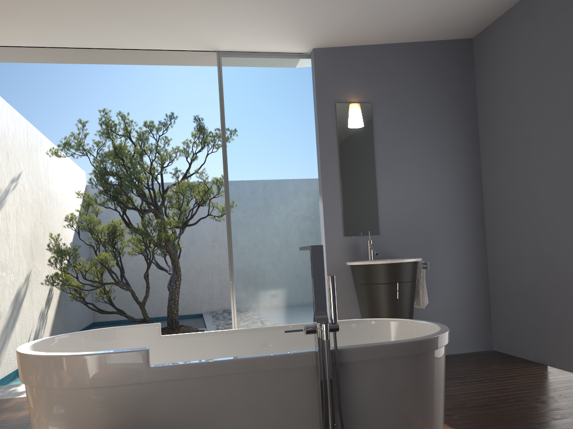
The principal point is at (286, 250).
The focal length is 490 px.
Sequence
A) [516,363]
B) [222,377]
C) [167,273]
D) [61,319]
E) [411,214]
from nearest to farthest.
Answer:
[222,377]
[516,363]
[411,214]
[61,319]
[167,273]

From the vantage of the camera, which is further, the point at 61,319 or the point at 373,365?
the point at 61,319

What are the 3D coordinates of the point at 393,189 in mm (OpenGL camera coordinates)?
(1035, 587, -4780)

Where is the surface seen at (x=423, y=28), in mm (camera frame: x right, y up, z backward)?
(1268, 2054, -4569)

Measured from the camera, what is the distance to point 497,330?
4863 mm

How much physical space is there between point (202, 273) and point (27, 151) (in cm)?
465

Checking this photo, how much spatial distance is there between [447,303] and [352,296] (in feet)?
3.20

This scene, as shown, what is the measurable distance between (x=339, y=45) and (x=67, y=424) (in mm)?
4025

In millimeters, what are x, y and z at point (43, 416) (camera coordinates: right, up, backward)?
(-992, -681, -2024)

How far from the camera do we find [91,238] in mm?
9890

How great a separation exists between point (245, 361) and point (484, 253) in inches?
144

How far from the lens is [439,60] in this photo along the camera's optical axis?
492cm

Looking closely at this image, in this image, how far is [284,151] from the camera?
470 cm

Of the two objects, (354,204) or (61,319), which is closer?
(354,204)

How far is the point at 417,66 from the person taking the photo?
4.86 metres

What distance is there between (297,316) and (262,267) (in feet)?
1.88

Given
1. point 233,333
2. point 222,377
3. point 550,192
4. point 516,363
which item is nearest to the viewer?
point 222,377

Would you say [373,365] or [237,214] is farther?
[237,214]

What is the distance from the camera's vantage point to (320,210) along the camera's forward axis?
4.74 meters

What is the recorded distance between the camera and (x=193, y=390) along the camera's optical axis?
2.02 metres

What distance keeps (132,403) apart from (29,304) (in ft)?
15.6

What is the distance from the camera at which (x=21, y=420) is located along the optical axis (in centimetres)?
350

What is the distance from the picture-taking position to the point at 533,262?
4.30m
